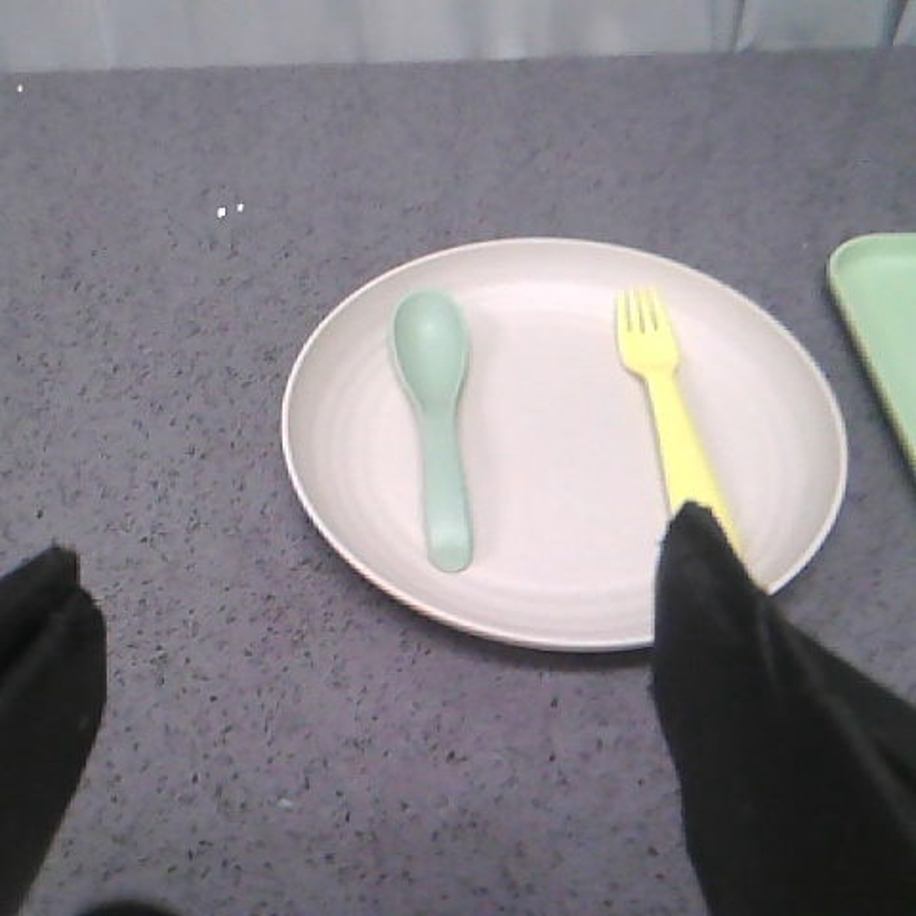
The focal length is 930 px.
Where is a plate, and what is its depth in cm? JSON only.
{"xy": [560, 458], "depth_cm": 40.2}
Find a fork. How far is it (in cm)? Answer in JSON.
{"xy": [649, 348], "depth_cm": 43.4}
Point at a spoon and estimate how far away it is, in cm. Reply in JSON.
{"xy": [428, 325], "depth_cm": 43.6}
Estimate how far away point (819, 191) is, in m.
0.529
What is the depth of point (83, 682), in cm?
9.6
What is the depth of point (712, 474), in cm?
38.0
